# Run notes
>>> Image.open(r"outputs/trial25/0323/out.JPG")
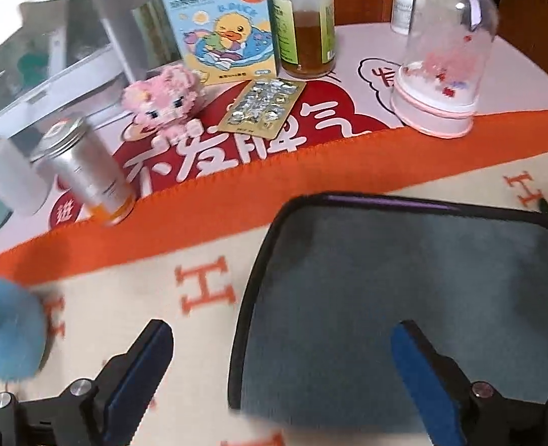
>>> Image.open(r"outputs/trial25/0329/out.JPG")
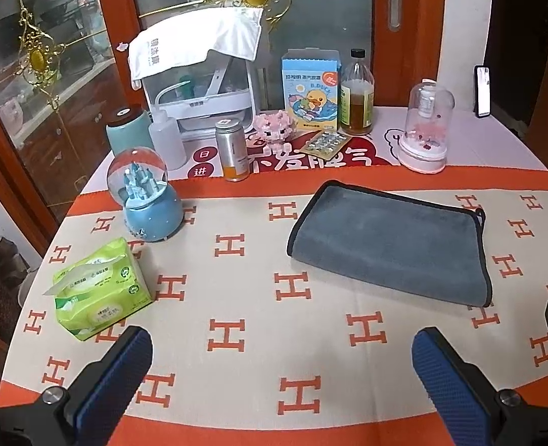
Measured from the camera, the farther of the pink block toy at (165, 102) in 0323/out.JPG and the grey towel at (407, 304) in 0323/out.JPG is the pink block toy.
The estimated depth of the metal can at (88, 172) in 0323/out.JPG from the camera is 242 mm.
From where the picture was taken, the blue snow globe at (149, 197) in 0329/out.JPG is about 464 mm away.
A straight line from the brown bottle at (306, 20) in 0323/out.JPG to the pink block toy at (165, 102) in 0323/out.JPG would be 189 mm long.
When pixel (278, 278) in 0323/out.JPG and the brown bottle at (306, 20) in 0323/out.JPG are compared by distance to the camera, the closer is pixel (278, 278) in 0323/out.JPG.
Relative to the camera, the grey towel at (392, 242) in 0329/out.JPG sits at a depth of 439 mm.
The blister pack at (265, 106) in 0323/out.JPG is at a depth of 353 mm.
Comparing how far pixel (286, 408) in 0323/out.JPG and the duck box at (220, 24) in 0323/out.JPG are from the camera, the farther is the duck box at (220, 24) in 0323/out.JPG.
